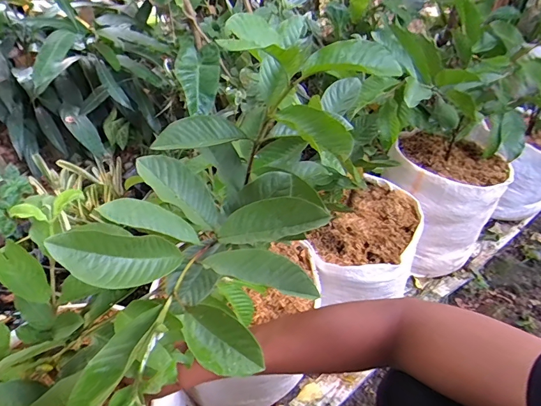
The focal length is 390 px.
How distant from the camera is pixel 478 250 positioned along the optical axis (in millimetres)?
1061

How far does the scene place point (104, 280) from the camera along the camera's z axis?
0.28m

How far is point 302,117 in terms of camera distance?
384 millimetres

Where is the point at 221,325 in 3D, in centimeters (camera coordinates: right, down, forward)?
(-3.6, 9.0, 28.7)

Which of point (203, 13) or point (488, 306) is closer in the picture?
point (488, 306)

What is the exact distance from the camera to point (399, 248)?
2.404 ft

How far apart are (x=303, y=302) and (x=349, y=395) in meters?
0.28

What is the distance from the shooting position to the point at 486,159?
94.3 cm

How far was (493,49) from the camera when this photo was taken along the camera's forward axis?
0.84 metres

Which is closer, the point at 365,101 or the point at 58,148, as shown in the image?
the point at 365,101

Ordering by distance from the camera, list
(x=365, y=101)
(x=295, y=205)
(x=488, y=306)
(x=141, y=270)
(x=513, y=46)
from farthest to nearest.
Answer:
(x=488, y=306)
(x=513, y=46)
(x=365, y=101)
(x=295, y=205)
(x=141, y=270)

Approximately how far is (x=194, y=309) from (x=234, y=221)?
105 millimetres

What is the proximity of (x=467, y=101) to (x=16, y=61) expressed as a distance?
1.22 meters

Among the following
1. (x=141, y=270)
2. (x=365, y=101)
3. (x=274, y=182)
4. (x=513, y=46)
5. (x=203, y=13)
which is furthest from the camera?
(x=203, y=13)

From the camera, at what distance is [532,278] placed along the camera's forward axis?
1.00 m

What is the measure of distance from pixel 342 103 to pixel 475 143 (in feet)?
1.72

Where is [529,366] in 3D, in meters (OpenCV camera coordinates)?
(0.194, 0.122, 0.290)

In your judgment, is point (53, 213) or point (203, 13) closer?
point (53, 213)

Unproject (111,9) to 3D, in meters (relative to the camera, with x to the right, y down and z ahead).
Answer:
(-0.464, -0.565, 1.137)

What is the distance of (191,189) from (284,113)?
126mm

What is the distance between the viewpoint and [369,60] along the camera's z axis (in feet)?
1.25

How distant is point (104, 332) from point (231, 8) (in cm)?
94.4

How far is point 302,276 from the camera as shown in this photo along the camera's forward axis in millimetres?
293
